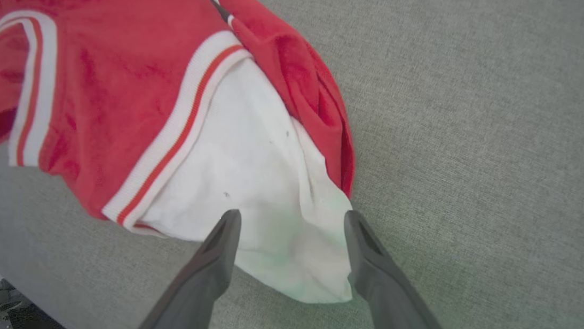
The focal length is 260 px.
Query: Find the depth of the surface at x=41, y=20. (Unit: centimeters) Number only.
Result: 14.6
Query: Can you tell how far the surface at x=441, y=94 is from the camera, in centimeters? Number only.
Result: 16.3
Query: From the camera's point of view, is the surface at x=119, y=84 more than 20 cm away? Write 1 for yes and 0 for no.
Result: 0
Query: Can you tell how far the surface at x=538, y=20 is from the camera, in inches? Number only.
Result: 7.1
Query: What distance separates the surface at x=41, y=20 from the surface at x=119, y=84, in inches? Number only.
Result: 2.8
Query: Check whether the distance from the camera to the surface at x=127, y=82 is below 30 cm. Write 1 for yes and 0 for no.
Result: 1
